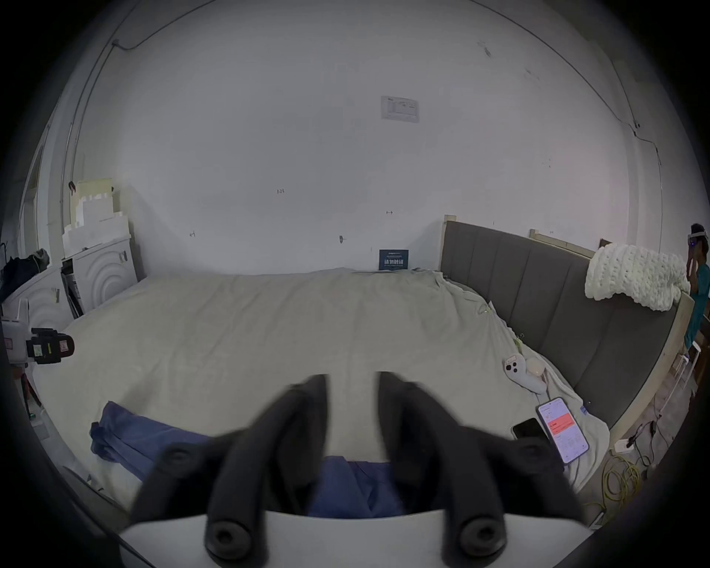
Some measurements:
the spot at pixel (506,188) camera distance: 110.1cm.
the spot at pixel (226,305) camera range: 73.3cm.
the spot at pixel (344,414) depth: 35.2cm.
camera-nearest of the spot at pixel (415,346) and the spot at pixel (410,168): The spot at pixel (415,346).
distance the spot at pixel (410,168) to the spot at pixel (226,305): 115.2cm.
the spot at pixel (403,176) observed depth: 106.6cm.
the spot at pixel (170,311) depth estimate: 64.3cm.
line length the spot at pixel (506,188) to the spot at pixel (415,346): 132.7cm.
